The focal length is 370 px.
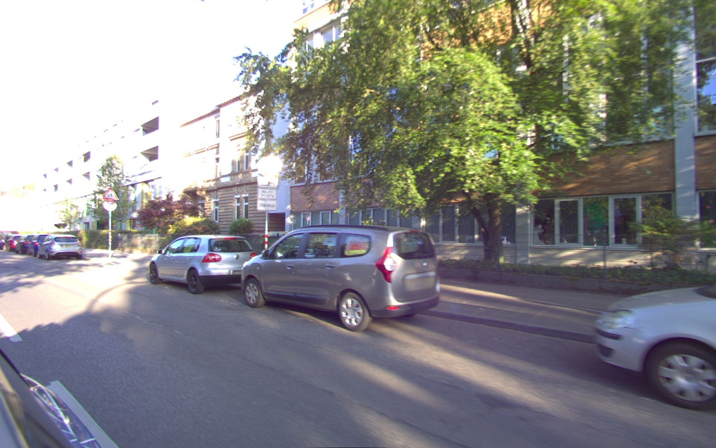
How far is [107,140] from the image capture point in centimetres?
4701

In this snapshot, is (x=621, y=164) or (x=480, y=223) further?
(x=480, y=223)

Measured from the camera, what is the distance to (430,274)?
19.6ft

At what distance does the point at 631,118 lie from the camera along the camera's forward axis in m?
7.86

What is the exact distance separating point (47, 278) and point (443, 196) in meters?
13.2

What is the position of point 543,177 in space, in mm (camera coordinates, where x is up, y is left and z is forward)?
(1061, -4575, 8888)

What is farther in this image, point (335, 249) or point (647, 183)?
point (647, 183)

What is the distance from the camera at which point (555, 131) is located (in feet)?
28.7

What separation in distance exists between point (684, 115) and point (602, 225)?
424 centimetres

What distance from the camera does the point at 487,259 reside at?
12255 millimetres

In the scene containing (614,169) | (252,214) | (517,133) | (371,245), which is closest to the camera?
(371,245)

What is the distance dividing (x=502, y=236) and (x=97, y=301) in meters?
11.1

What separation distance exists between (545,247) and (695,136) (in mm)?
5179

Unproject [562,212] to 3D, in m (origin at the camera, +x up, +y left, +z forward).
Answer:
(0.44, -9.22, 16.29)

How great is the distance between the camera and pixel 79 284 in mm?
10929

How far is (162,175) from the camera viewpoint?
36.2m

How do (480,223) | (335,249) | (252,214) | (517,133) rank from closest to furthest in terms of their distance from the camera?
(335,249), (517,133), (480,223), (252,214)

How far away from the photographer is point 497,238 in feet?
39.0

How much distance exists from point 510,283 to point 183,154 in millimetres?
35085

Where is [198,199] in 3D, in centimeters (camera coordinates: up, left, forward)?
(213, 1420, 3441)

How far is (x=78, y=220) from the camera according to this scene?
160 ft

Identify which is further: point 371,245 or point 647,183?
point 647,183

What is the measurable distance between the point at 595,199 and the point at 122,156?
46.8 m
